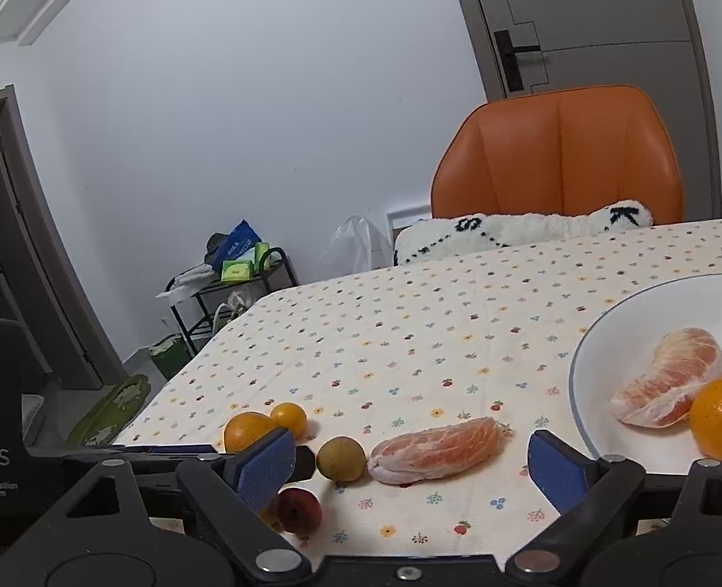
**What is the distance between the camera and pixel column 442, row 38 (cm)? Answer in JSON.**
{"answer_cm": 141.6}

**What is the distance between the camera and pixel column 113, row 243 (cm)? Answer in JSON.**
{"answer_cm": 229.3}

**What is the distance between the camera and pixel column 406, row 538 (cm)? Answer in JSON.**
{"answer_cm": 18.2}

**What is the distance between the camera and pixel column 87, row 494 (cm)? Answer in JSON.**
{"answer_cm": 7.1}

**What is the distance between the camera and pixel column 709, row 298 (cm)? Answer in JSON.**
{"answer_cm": 21.2}

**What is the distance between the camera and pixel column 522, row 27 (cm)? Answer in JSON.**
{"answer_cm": 129.3}

